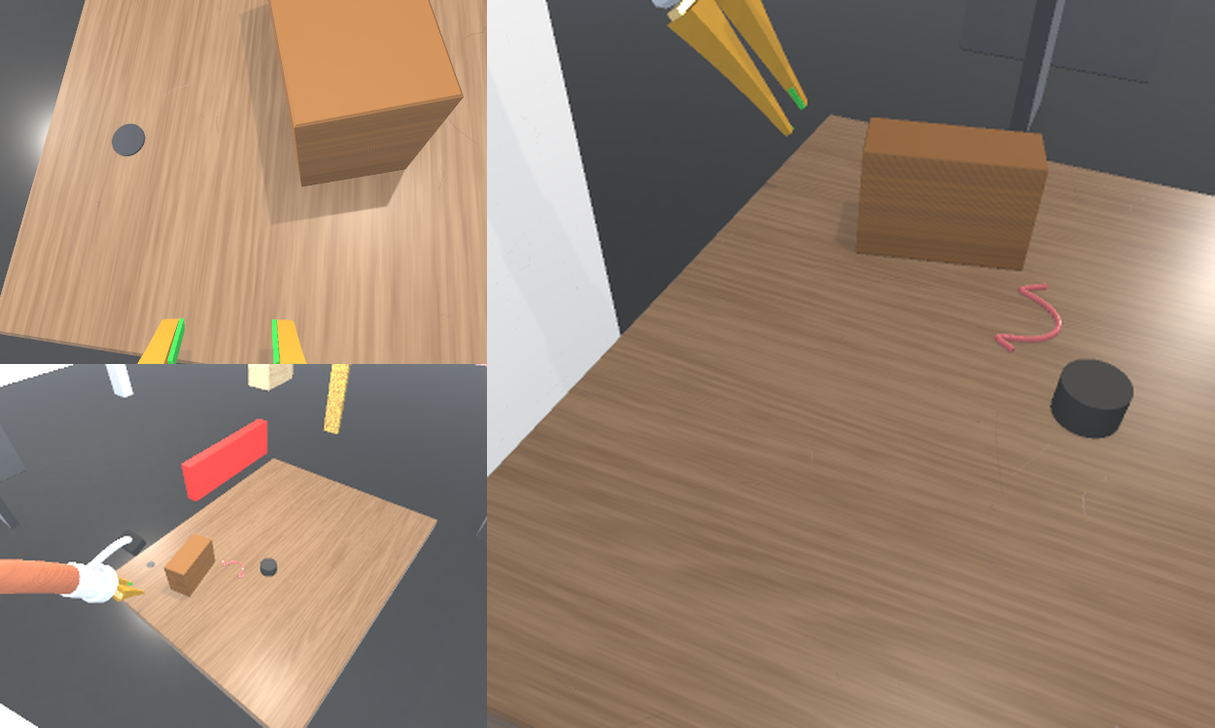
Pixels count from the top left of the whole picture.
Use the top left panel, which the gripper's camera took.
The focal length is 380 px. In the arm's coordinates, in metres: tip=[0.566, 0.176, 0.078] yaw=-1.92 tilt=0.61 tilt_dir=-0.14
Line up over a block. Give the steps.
Block: pixel (351, 32)
Going straight down, the gripper lands at: (253, 311)
Offset right in the picture ≈ 0.048 m
Offset up in the picture ≈ 0.104 m
Picture right, in the arm's axes = (cos(yaw), sin(yaw)) = (cos(-1.92), sin(-1.92)) = (-0.342, -0.940)
Picture up, in the arm's axes = (-sin(yaw), cos(yaw)) = (0.940, -0.342)
Move = offset right * picture right + offset up * picture up = 0.048 * (-0.342, -0.940) + 0.104 * (0.940, -0.342) = (0.081, -0.081) m
Target = tip + move = (0.566, 0.176) + (0.081, -0.081) = (0.647, 0.095) m
Length of the move = sqrt(0.081^2 + (-0.081)^2) = 0.115 m
Already lined up (within 0.02 m)? 0.115 >= 0.02, so no
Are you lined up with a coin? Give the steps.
Coin: pixel (128, 140)
Going straight down, the gripper lands at: (253, 311)
Offset right in the picture ≈ -0.080 m
Offset up in the picture ≈ 0.100 m
Picture right, in the arm's axes = (cos(yaw), sin(yaw)) = (cos(-1.92), sin(-1.92)) = (-0.342, -0.940)
Picture up, in the arm's axes = (-sin(yaw), cos(yaw)) = (0.940, -0.342)
Move = offset right * picture right + offset up * picture up = -0.080 * (-0.342, -0.940) + 0.100 * (0.940, -0.342) = (0.121, 0.041) m
Target = tip + move = (0.566, 0.176) + (0.121, 0.041) = (0.687, 0.217) m
Length of the move = sqrt(0.121^2 + 0.041^2) = 0.128 m
Lined up (within 0.02 m)? 0.128 >= 0.02, so no
